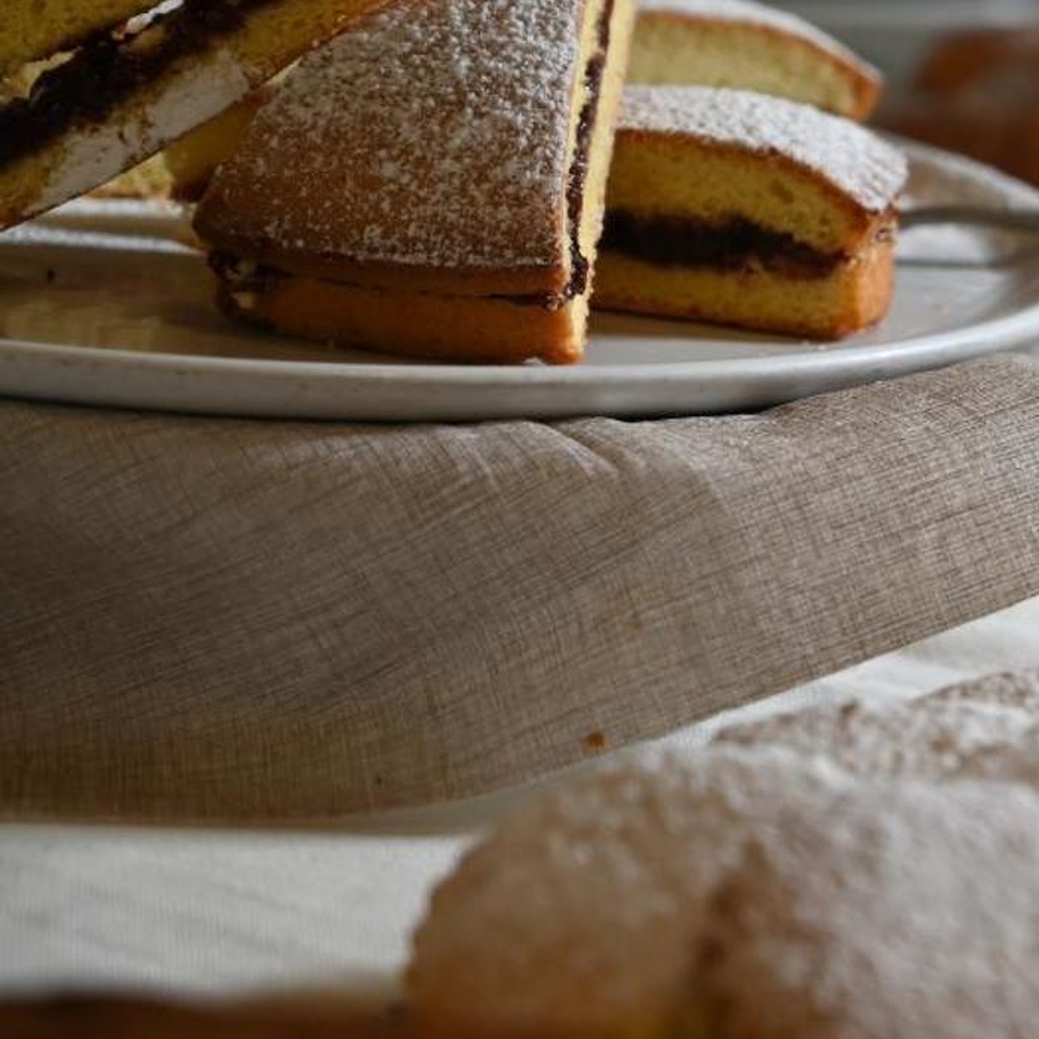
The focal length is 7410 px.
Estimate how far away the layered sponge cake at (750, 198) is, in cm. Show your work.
Endpoints: (605, 189), (898, 230)
True size ~ 5.4 cm
Apparent size = sqrt((898 - 605)**2 + (230 - 189)**2) = 296 px
Depth = focal length * true size / apparent size = 7410 * 5.4 / 296 = 135.2 cm
